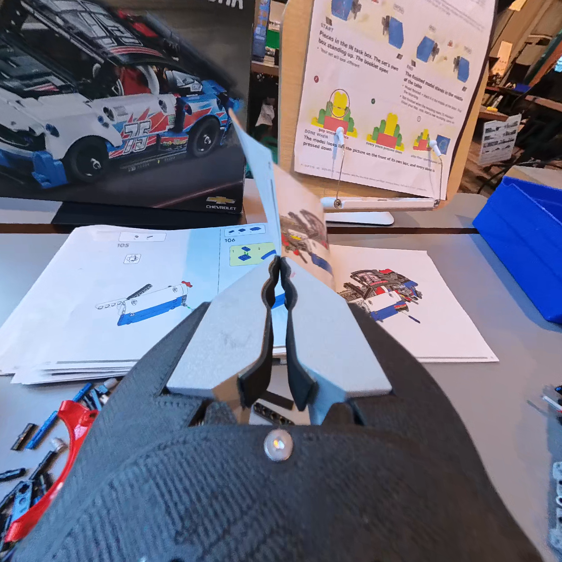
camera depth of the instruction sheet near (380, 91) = 30.8 cm
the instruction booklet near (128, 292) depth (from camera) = 24.9 cm
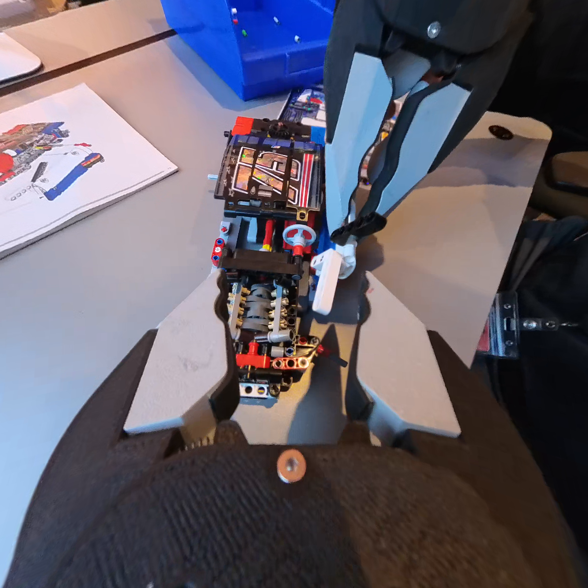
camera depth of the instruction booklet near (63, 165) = 25.1 cm
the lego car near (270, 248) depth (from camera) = 18.2 cm
